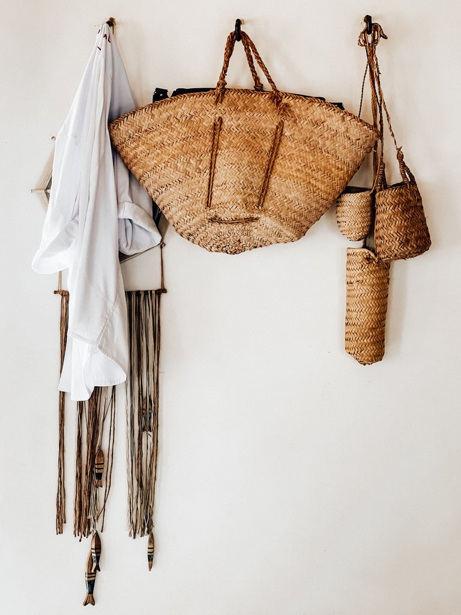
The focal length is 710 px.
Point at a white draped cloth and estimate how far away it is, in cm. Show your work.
Pixel: (93, 224)
Endpoints: (84, 399), (105, 24)
Apparent span = sqrt((105 - 84)**2 + (399 - 24)**2) = 376 px
Real span ~ 75.4 cm
Depth = focal length * real span / apparent span = 710 * 75.4 / 376 = 142.4 cm
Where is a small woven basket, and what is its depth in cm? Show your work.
Pixel: (366, 305)
Endpoints: (365, 248), (366, 364)
Apparent span = sqrt((366 - 365)**2 + (364 - 248)**2) = 116 px
Real span ~ 24.4 cm
Depth = focal length * real span / apparent span = 710 * 24.4 / 116 = 149.3 cm
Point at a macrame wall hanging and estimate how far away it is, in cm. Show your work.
Pixel: (103, 436)
Endpoints: (88, 603), (162, 244)
Apparent span = sqrt((162 - 88)**2 + (603 - 244)**2) = 367 px
Real span ~ 79.9 cm
Depth = focal length * real span / apparent span = 710 * 79.9 / 367 = 154.6 cm
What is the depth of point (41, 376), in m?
1.582
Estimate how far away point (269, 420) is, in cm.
156.5
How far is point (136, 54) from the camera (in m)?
1.534
